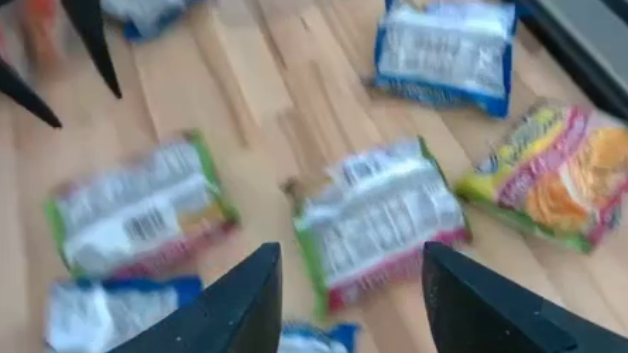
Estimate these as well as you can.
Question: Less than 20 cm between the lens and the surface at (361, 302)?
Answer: no

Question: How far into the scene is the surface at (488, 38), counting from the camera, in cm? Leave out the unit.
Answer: 40.3

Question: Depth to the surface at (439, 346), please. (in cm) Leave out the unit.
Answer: 9.5

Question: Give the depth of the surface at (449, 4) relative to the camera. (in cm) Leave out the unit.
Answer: 44.2

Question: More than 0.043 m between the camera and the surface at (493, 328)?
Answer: yes

